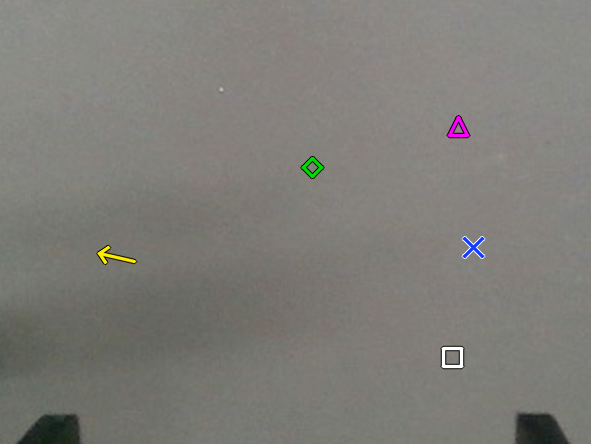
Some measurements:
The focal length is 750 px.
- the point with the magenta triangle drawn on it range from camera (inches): 22.1
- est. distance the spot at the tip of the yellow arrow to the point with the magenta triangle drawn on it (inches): 11.7
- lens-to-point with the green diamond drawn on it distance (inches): 22.6
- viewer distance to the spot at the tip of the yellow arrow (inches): 23.7
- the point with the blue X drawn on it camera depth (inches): 23.3
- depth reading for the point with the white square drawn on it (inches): 24.6
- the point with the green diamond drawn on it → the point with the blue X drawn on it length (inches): 5.6
